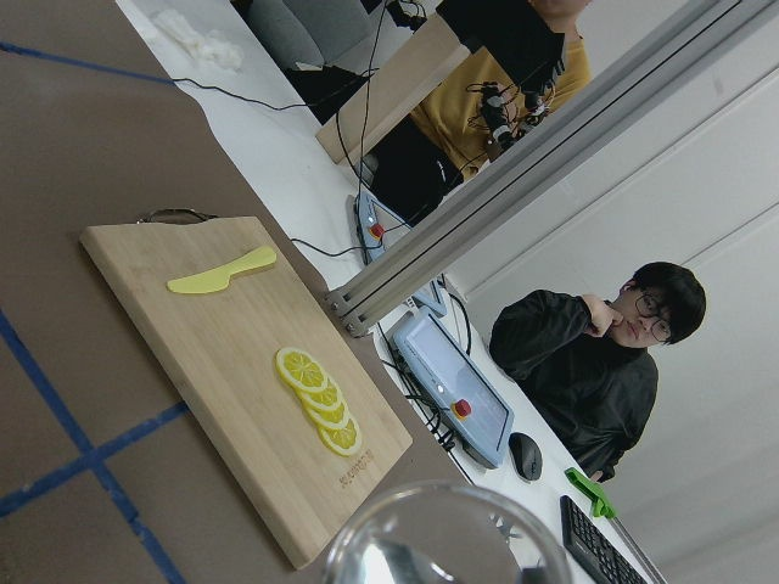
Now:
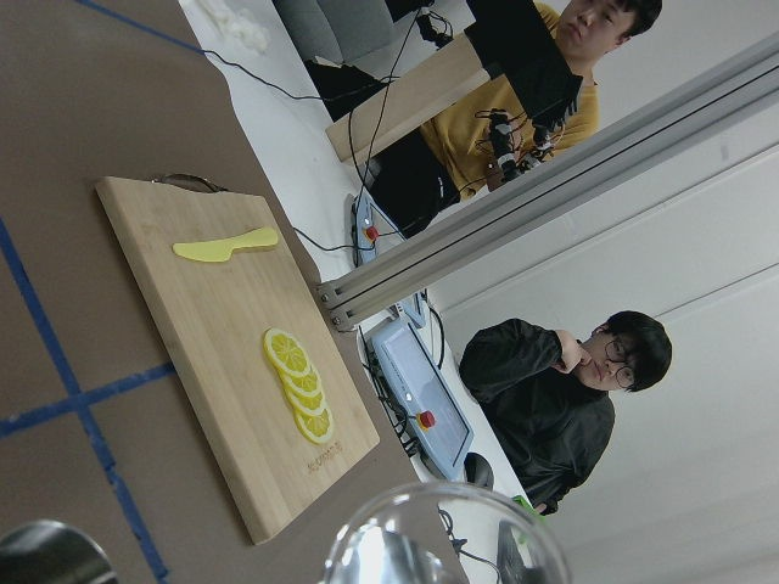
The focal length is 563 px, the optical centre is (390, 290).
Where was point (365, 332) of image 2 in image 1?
[386, 331]
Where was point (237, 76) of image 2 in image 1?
[217, 98]
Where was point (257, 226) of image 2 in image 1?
[253, 247]
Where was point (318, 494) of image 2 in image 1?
[354, 507]
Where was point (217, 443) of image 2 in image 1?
[241, 474]
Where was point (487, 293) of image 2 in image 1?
[509, 268]
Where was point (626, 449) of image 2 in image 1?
[676, 401]
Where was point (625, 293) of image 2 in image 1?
[647, 246]
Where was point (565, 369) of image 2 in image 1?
[598, 332]
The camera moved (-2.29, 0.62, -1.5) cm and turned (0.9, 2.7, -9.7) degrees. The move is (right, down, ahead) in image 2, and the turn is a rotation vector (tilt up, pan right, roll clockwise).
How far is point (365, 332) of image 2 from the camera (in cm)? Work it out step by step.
Match in image 1: (386, 331)
Lens distortion: small
Without the rotation = (386, 331) rotated by (-0.9, -2.7, 9.7) degrees = (352, 336)
Parallax in x = 352 - 365 = -13 px
Pixels from centre = 352 - 390 = -38 px
Depth = (focal length · move right - pixels from centre · move ahead) / parallax = (563 · (-2.29) - (-38) · (-1.5)) / (-13) = (-1289.27 - 57) / (-13) = -1346.27 / (-13) = 103.6 cm
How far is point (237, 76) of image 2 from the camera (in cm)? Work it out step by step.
Match in image 1: (217, 98)
Lens distortion: small
Without the rotation = (217, 98) rotated by (-0.9, -2.7, 9.7) degrees = (223, 76)
Parallax in x = 223 - 237 = -14 px
Pixels from centre = 223 - 390 = -167 px
Depth = (focal length · move right - pixels from centre · move ahead) / parallax = (563 · (-2.29) - (-167) · (-1.5)) / (-14) = (-1289.27 - 250.5) / (-14) = -1539.77 / (-14) = 110.0 cm
